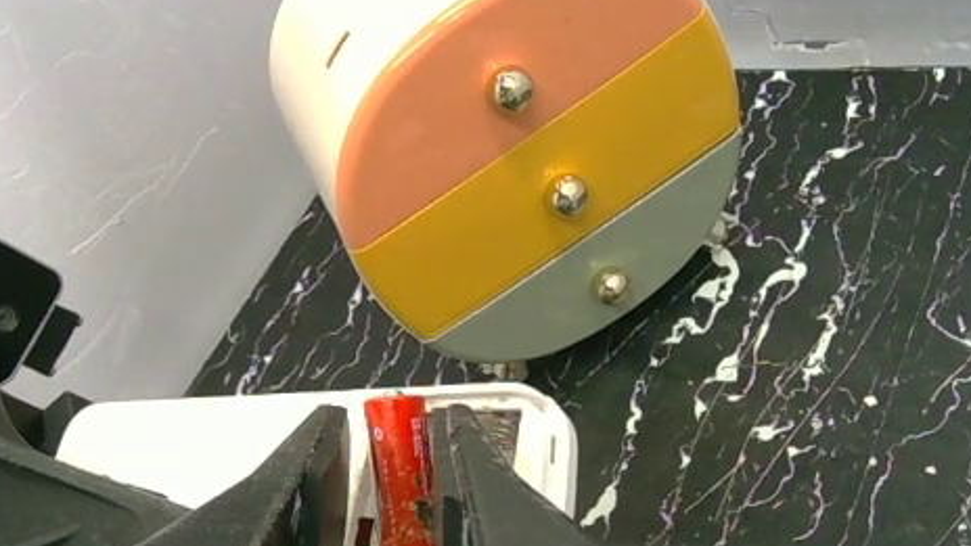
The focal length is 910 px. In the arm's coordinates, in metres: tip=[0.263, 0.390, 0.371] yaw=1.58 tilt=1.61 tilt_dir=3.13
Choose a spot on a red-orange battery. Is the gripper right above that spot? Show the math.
Red-orange battery: pixel (390, 413)
Spot straight below the gripper: (388, 429)
Offset right in the picture ~ 0.001 m
Offset up in the picture ~ 0.002 m
Picture right, in the arm's axes = (cos(yaw), sin(yaw)) = (cos(1.58), sin(1.58)) = (-0.009, 1.000)
Picture up, in the arm's axes = (-sin(yaw), cos(yaw)) = (-1.000, -0.009)
Move = offset right * picture right + offset up * picture up = 0.001 * (-0.009, 1.000) + 0.002 * (-1.000, -0.009) = (-0.002, 0.001) m
New position = tip + move = (0.263, 0.390) + (-0.002, 0.001) = (0.261, 0.391) m
Length of the move = sqrt((-0.002)**2 + 0.001**2) = 0.002 m
Lined up (within 0.02 m)? 0.002 < 0.02, so yes
